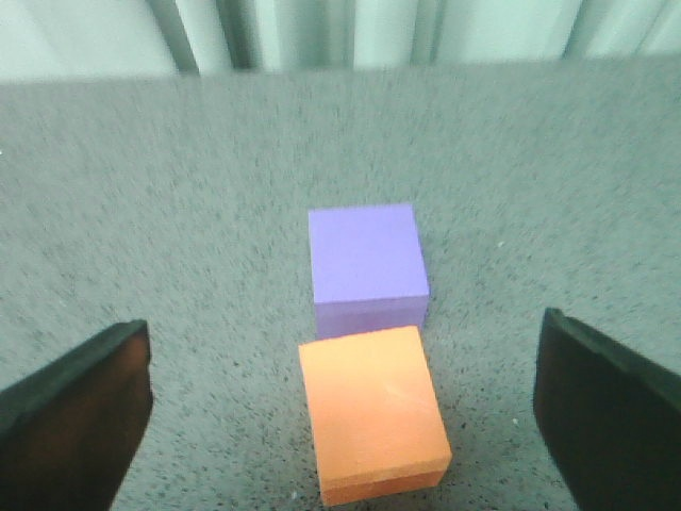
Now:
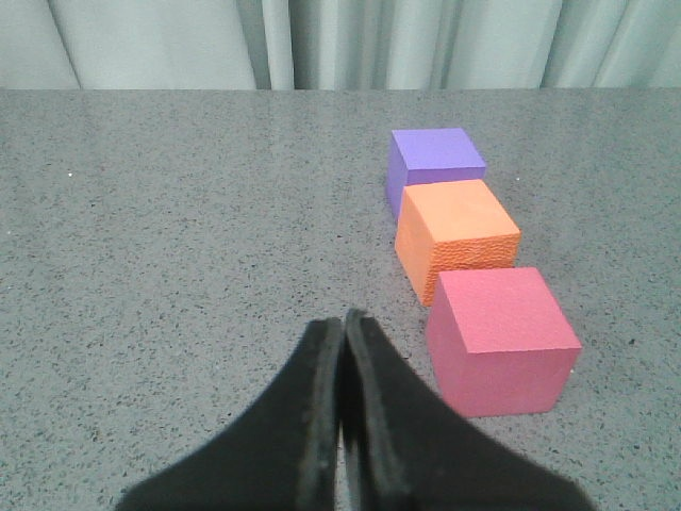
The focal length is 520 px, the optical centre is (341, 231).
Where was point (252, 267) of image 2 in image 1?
hidden
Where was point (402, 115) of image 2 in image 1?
[362, 120]
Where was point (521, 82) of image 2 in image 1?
[538, 48]
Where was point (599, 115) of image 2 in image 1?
[637, 111]
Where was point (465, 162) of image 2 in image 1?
[400, 287]
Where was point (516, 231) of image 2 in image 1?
[445, 458]
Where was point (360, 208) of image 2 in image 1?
[274, 306]
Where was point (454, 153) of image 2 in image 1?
[388, 267]
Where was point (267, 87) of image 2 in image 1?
[192, 66]
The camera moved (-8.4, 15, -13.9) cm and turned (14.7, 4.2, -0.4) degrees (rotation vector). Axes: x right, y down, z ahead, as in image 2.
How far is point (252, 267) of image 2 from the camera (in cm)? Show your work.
Same point in image 1: hidden, so can't triangulate
Estimated depth ~ 38.4 cm
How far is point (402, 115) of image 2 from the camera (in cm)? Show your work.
Same point in image 1: (362, 120)
Lens distortion: small
Without the rotation = (362, 120) rotated by (-14.7, -4.2, 0.4) degrees = (324, 255)
Disparity in y = 255 - 115 = 140 px
Pixels from centre = 255 - 231 = 24 px
Depth = (focal length * move down - pixels from centre * move ahead) / disparity = (520 * 15 - 24 * (-13.9)) / 140 = (7800 - (-333.6)) / 140 = 8133.6 / 140 = 58.1 cm
